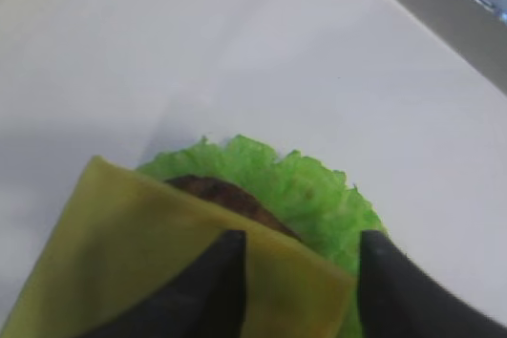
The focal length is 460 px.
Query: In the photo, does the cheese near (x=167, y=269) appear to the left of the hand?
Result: yep
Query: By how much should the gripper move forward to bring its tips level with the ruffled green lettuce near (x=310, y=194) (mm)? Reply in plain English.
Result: Approx. 45mm.
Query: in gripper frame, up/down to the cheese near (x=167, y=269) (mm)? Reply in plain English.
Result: It's 11mm down.
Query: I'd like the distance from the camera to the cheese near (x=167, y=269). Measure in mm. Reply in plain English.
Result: Maybe 141mm.
